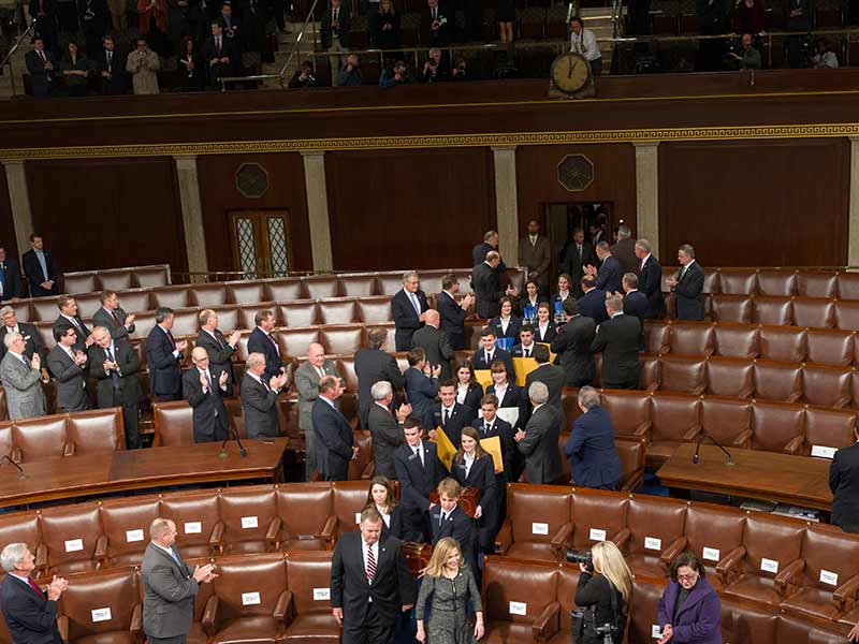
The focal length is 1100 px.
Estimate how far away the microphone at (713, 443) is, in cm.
857.0
